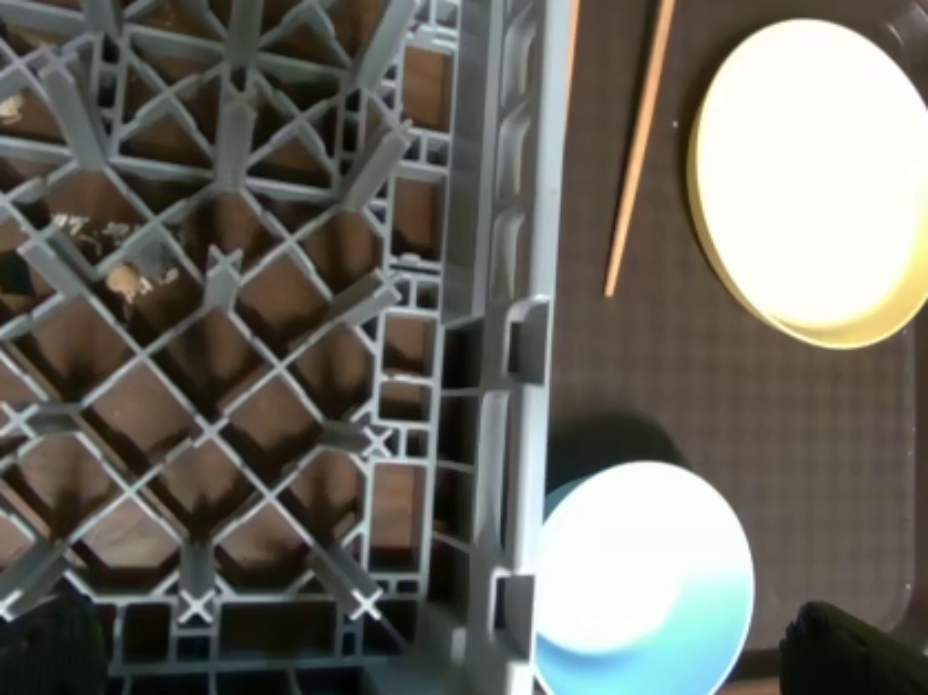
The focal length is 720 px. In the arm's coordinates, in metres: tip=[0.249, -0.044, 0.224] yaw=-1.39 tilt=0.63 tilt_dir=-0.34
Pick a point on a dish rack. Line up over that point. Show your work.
Dish rack: pixel (153, 372)
Where the gripper would land: (265, 498)
Gap right in the picture ≈ -0.045 m
Gap up in the picture ≈ 0.052 m
Picture right, in the arm's axes = (cos(yaw), sin(yaw)) = (cos(-1.39), sin(-1.39)) = (0.180, -0.984)
Picture up, in the arm's axes = (-sin(yaw), cos(yaw)) = (0.984, 0.180)
Move = gap right · picture right + gap up · picture up = -0.045 · (0.180, -0.984) + 0.052 · (0.984, 0.180) = (0.043, 0.054) m
Goal = tip + move = (0.249, -0.044) + (0.043, 0.054) = (0.292, 0.010) m
Distance to move = √(0.043² + 0.054²) = 0.069 m
Lined up already (within 0.02 m)? 0.069 ≥ 0.02, so no
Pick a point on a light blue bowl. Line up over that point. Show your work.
Light blue bowl: pixel (634, 687)
Where the gripper would land: (265, 498)
Gap right in the picture ≈ 0.170 m
Gap up in the picture ≈ -0.090 m
Picture right, in the arm's axes = (cos(yaw), sin(yaw)) = (cos(-1.39), sin(-1.39)) = (0.180, -0.984)
Picture up, in the arm's axes = (-sin(yaw), cos(yaw)) = (0.984, 0.180)
Move = gap right · picture right + gap up · picture up = 0.170 · (0.180, -0.984) + (-0.090) · (0.984, 0.180) = (-0.058, -0.183) m
Goal = tip + move = (0.249, -0.044) + (-0.058, -0.183) = (0.191, -0.227) m
Distance to move = √((-0.058)² + (-0.183)²) = 0.192 m
Lined up already (within 0.02 m)? 0.192 ≥ 0.02, so no
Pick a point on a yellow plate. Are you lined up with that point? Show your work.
Yellow plate: pixel (818, 167)
Where the gripper would land: (265, 498)
Gap right in the picture ≈ 0.308 m
Gap up in the picture ≈ 0.185 m
Picture right, in the arm's axes = (cos(yaw), sin(yaw)) = (cos(-1.39), sin(-1.39)) = (0.180, -0.984)
Picture up, in the arm's axes = (-sin(yaw), cos(yaw)) = (0.984, 0.180)
Move = gap right · picture right + gap up · picture up = 0.308 · (0.180, -0.984) + 0.185 · (0.984, 0.180) = (0.237, -0.270) m
Goal = tip + move = (0.249, -0.044) + (0.237, -0.270) = (0.486, -0.314) m
Distance to move = √(0.237² + (-0.270)²) = 0.359 m
Lined up (within 0.02 m)? 0.359 ≥ 0.02, so no
